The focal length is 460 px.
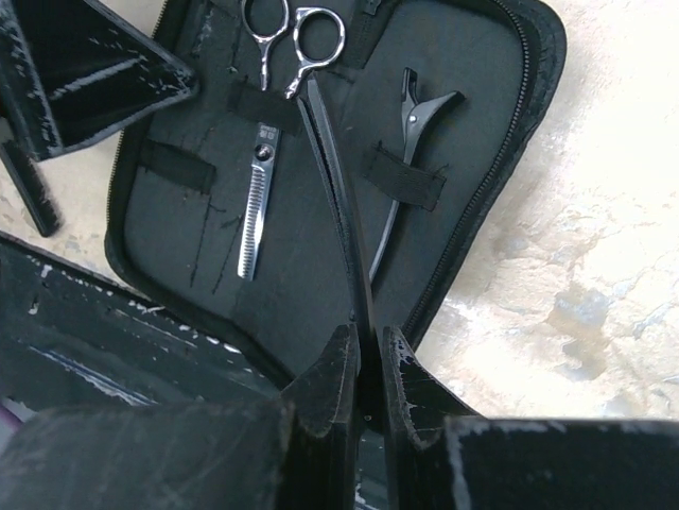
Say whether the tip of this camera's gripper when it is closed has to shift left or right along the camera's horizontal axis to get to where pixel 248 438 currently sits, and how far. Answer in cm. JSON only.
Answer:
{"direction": "left", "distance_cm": 1.7}

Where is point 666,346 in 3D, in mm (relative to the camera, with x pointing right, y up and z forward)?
(152, -43, 200)

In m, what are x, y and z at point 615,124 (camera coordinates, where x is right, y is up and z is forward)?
(0.122, 0.058, 0.193)

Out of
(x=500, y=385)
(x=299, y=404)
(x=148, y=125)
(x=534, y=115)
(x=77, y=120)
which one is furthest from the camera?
(x=148, y=125)

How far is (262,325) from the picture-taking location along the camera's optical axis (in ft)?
0.87

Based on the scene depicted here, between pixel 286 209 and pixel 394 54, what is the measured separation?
94 millimetres

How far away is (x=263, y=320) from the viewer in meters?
0.26

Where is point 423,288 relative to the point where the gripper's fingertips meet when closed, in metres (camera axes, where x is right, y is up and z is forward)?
(0.027, 0.013, 0.057)

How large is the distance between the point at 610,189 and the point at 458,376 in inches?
4.63

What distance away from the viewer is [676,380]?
0.658 feet

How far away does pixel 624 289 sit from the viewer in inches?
7.98

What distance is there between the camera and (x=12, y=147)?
316 millimetres

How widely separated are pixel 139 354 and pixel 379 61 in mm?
231

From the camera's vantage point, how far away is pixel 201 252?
27.1 cm

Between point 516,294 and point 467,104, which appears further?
point 516,294

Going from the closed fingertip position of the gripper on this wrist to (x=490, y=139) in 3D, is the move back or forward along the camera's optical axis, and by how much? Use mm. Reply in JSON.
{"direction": "forward", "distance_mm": 36}

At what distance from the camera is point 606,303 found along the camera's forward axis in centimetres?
20.6

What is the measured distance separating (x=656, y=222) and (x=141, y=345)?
0.978 ft

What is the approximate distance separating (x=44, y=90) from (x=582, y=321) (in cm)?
25.0

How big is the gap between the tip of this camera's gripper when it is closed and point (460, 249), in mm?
68

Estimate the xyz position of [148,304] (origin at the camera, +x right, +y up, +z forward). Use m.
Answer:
(-0.120, -0.031, 0.299)

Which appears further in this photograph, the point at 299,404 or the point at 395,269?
the point at 395,269

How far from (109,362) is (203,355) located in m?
0.07

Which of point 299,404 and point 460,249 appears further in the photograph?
point 460,249

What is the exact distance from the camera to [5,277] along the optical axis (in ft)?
1.10

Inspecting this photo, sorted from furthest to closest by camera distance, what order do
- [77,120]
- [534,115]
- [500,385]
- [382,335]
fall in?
[500,385]
[77,120]
[534,115]
[382,335]

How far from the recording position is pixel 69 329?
323mm
